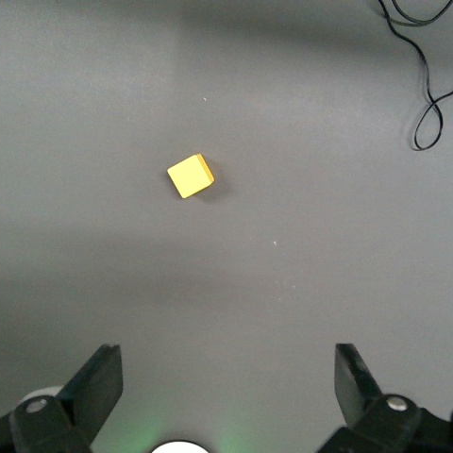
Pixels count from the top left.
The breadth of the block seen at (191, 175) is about 5.5 cm.
